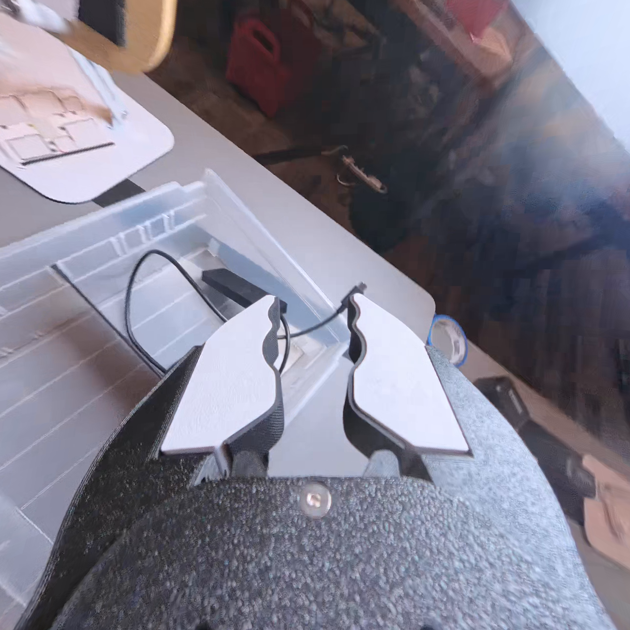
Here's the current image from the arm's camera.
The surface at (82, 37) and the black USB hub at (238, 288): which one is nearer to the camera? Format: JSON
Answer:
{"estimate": "surface at (82, 37)"}
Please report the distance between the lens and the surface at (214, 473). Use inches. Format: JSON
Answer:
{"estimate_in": 2.5}
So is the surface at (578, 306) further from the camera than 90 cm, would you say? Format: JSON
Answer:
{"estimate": true}
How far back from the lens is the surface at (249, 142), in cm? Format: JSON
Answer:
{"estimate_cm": 133.3}
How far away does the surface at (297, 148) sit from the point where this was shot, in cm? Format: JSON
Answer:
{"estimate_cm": 145.4}
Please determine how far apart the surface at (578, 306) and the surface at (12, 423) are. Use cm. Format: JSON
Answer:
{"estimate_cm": 316.3}
